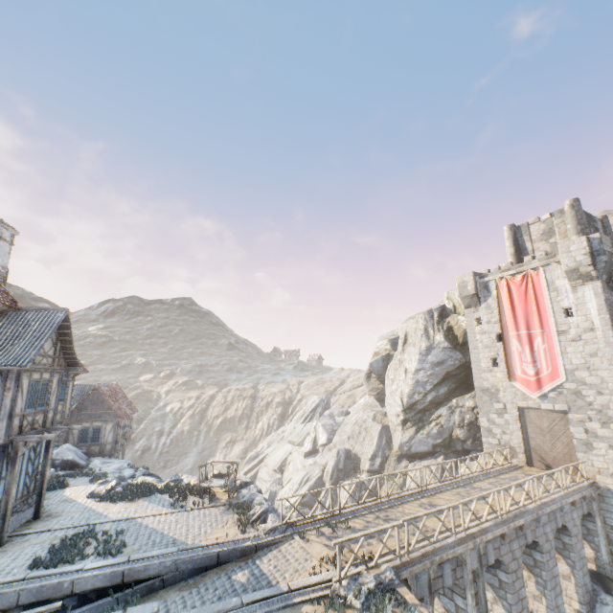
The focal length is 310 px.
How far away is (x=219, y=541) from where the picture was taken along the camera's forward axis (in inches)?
474

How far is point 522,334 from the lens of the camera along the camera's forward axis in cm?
2209

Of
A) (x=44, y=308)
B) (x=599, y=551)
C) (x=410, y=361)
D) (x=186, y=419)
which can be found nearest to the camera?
(x=44, y=308)

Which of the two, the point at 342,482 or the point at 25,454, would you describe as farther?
the point at 342,482

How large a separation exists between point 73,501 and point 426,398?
88.4 feet

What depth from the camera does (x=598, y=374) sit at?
1850cm

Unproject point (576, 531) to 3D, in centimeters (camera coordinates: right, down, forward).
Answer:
(1446, 1205, 1644)

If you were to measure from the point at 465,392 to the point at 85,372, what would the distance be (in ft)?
100

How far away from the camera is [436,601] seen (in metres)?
12.8

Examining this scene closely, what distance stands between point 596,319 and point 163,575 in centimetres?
2583

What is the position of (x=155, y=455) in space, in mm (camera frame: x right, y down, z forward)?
(-23871, 23568, 48500)

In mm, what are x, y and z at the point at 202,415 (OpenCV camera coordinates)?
(-20524, 21470, 60531)

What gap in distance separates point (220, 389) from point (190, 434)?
20.4 metres

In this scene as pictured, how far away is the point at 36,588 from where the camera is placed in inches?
384

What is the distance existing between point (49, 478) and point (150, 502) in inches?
309

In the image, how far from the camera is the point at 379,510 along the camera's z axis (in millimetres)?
14758

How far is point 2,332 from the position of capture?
1409 cm

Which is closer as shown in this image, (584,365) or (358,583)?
(358,583)

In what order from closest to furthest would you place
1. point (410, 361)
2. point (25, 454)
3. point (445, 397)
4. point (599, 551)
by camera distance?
point (25, 454) → point (599, 551) → point (445, 397) → point (410, 361)

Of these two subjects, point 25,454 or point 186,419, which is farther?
point 186,419

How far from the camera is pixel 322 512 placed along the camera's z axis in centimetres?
1396

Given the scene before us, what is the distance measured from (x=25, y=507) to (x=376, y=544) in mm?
16085

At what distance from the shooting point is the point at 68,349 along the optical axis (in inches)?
661
